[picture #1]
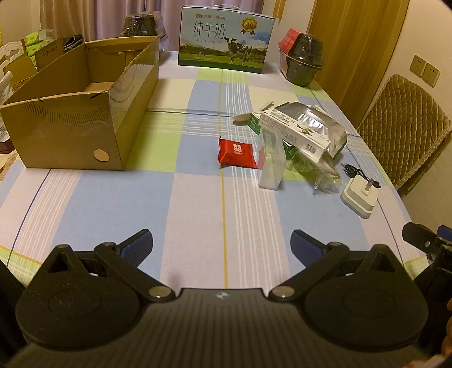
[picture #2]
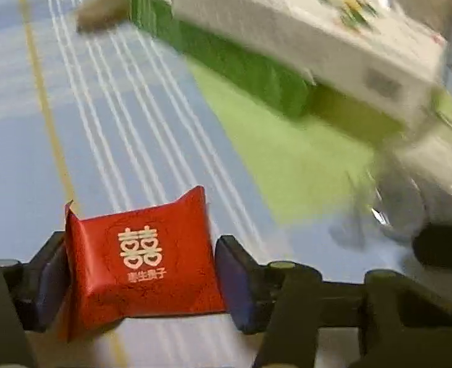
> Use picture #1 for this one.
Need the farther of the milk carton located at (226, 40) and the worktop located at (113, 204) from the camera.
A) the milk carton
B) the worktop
A
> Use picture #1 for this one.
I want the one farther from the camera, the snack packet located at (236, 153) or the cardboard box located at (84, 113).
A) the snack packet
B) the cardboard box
A
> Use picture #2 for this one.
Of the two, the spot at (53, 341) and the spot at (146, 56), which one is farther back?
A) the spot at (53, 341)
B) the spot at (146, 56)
B
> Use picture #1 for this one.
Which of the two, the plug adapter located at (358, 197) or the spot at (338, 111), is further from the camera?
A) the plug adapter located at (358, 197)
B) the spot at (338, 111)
B
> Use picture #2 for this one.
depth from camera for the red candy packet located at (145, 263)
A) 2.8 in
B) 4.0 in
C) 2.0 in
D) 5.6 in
D
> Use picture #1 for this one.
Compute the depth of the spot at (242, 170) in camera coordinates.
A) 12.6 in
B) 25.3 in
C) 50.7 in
A
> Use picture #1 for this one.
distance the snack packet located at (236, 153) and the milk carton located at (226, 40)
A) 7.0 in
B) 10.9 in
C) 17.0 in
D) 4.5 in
C
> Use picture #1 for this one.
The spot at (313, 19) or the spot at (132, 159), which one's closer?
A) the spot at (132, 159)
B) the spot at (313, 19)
A
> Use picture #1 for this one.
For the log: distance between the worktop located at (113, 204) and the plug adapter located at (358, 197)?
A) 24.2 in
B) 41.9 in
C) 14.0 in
C
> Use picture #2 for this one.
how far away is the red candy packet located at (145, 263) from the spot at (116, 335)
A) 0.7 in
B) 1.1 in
B
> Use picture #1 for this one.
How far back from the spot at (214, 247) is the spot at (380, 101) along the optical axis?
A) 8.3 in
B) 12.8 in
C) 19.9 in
C
